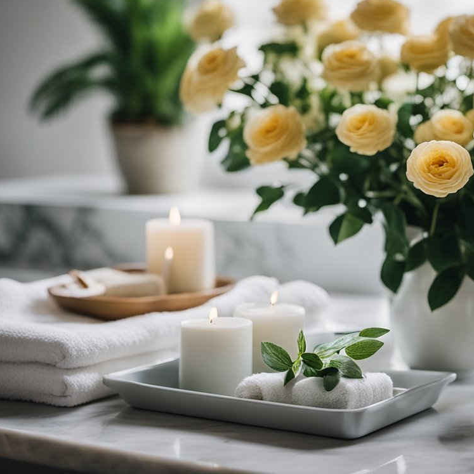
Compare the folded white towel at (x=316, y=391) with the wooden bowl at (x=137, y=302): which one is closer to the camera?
the folded white towel
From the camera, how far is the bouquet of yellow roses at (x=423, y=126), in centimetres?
143.3 cm
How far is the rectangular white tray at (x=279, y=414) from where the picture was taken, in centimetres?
129.7 cm
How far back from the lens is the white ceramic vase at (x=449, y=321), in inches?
58.6 in
